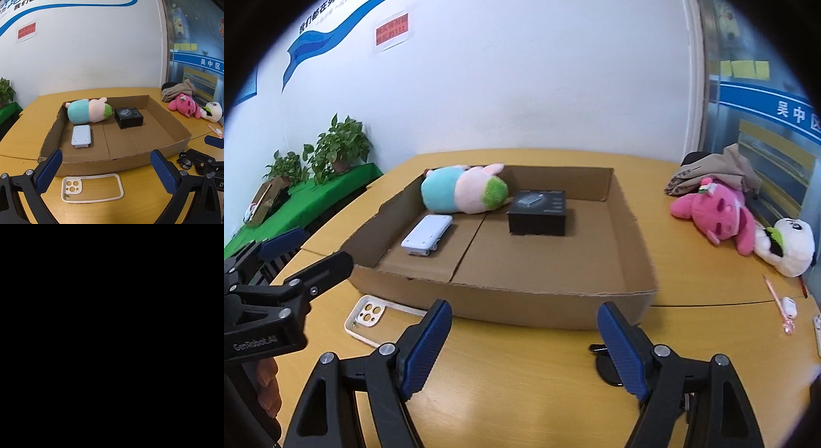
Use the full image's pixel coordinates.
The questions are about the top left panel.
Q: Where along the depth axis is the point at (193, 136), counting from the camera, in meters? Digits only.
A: 0.378
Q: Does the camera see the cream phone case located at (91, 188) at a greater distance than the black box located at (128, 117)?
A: No
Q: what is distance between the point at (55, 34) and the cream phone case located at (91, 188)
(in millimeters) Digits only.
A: 1118
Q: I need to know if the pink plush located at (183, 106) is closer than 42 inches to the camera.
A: Yes
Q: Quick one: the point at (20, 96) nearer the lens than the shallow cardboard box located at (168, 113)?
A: No
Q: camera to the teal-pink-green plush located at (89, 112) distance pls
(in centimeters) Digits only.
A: 41.3
